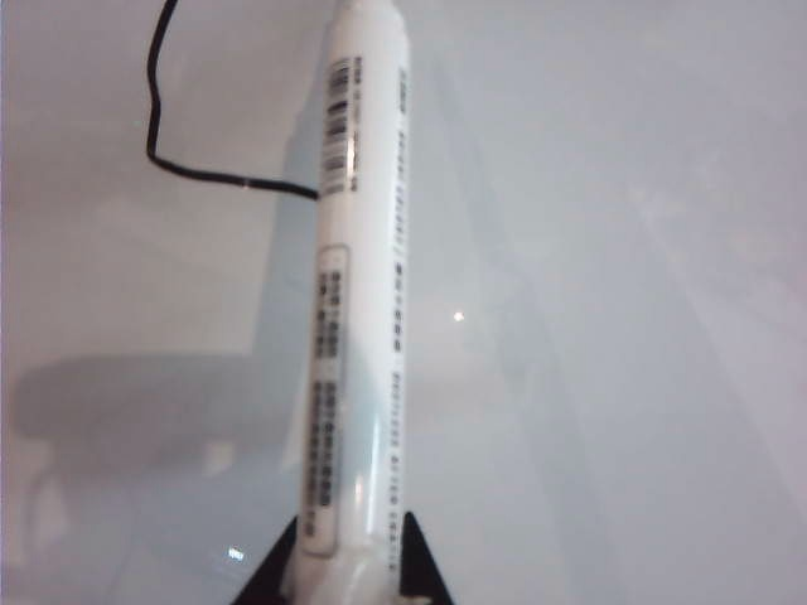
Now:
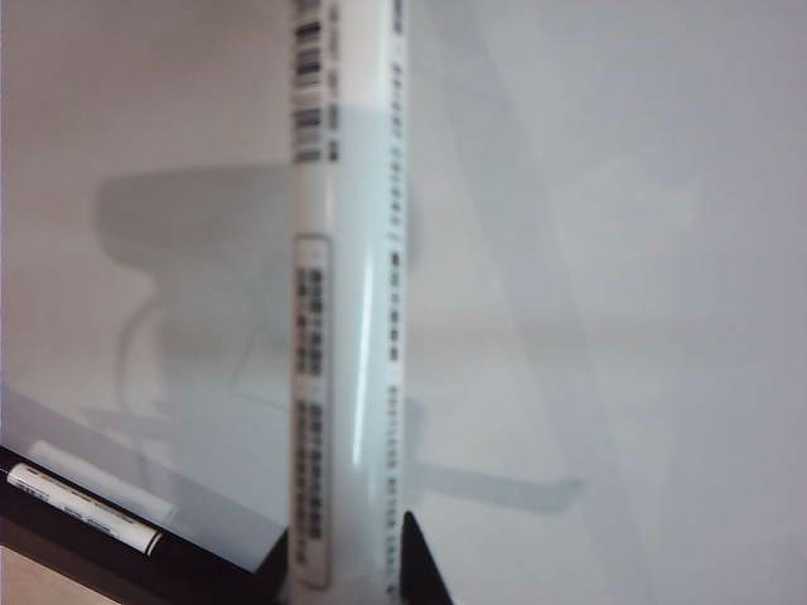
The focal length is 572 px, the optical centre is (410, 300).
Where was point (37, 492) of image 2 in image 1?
out of view
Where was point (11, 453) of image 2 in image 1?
out of view
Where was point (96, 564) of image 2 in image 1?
out of view
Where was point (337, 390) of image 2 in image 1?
moved
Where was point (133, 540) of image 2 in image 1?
out of view
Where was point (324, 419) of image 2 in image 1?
moved
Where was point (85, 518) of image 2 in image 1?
out of view
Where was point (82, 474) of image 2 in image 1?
out of view
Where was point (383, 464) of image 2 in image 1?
moved
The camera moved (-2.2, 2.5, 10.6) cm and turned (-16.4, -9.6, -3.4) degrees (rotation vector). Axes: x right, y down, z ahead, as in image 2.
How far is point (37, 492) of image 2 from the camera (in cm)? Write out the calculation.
Same point in image 1: out of view, so can't triangulate
Depth ~ 38.3 cm
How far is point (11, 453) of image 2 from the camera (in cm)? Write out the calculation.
Same point in image 1: out of view, so can't triangulate
Depth ~ 38.2 cm
